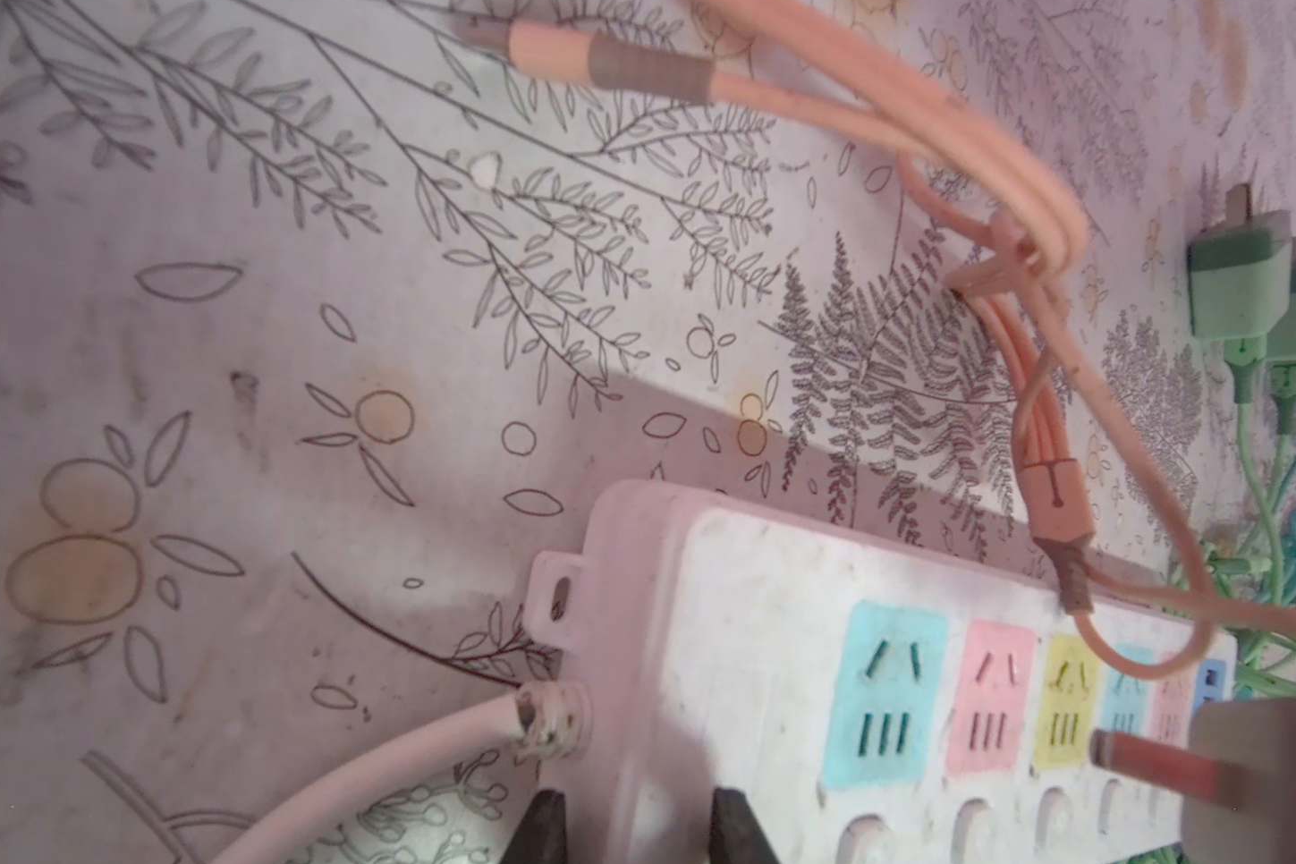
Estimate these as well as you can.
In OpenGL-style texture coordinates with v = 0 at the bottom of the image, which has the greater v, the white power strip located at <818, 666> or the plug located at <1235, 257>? the plug
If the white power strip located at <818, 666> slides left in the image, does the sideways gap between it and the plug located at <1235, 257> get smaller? no
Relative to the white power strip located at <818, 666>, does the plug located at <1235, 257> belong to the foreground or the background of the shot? the background
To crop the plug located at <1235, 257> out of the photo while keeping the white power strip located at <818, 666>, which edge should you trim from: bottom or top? top
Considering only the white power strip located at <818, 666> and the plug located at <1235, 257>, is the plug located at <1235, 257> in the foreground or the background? the background
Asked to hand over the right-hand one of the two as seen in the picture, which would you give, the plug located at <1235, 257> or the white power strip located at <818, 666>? the plug
